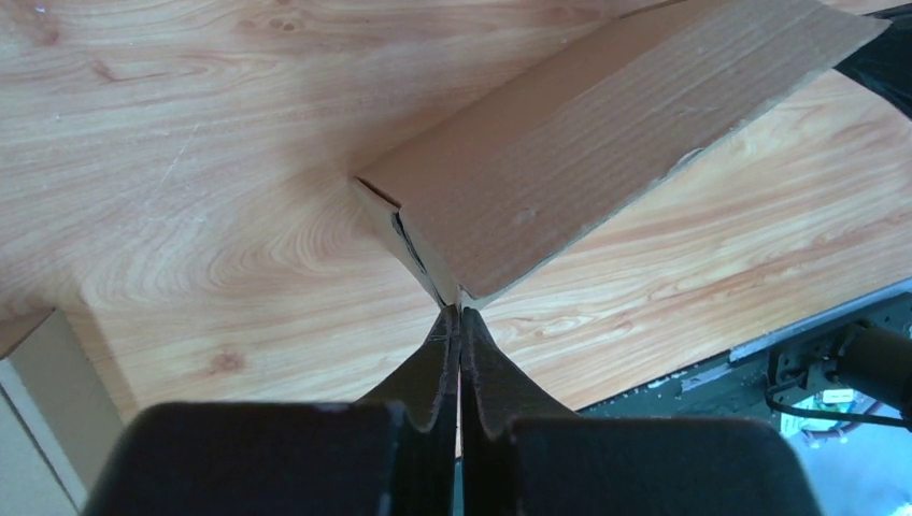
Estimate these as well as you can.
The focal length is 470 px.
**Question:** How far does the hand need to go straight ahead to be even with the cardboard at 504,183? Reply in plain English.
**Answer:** The cardboard at 504,183: 4 cm.

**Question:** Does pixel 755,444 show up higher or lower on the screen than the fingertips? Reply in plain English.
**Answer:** Pixel 755,444 is lower in the photo.

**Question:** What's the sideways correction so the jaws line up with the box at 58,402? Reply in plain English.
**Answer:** I'd say 16 cm to the left.

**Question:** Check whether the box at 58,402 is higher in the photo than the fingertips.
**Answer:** No.

